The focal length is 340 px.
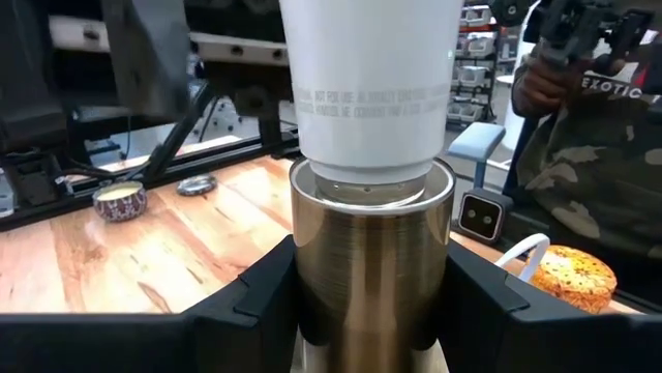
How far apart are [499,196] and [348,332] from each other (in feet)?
1.14

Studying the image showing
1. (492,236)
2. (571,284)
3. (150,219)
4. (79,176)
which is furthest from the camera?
(79,176)

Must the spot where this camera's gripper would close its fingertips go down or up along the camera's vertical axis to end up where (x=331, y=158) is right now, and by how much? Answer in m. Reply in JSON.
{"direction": "up", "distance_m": 0.025}

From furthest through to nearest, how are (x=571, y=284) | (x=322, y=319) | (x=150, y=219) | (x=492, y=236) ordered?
(x=150, y=219) > (x=492, y=236) > (x=571, y=284) > (x=322, y=319)

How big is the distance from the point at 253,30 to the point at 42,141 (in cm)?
44.9

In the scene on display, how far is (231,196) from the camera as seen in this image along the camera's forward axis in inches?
20.03

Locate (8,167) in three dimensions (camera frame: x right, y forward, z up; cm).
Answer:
(-41.6, 42.5, 2.9)

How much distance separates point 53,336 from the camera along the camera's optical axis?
3.4 cm

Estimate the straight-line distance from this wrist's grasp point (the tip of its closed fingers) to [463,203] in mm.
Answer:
304

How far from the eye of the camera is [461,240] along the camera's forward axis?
1.264 feet

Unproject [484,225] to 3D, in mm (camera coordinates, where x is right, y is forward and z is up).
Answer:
(167, 369, -39)

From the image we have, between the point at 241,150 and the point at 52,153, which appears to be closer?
the point at 52,153

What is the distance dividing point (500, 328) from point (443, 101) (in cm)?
4.3

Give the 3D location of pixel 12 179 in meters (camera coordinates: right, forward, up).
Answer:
(-0.418, 0.431, 0.013)

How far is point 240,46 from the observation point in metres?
0.16

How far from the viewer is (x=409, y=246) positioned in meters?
0.07

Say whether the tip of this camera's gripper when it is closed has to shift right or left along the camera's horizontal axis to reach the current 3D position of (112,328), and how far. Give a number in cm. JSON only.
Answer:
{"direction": "left", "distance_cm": 3.3}

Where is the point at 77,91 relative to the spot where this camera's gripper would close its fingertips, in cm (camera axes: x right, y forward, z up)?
(-12.7, 4.1, 6.4)

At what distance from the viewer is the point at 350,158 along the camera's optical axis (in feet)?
0.20

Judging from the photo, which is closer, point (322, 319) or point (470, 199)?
point (322, 319)

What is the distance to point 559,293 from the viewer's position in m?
0.27

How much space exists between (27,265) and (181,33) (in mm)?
394

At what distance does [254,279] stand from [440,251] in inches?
1.58

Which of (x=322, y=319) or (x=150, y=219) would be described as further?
(x=150, y=219)

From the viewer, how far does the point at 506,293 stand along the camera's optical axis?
0.07m

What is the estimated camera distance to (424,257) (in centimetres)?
6.9

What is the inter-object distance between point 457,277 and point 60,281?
415mm
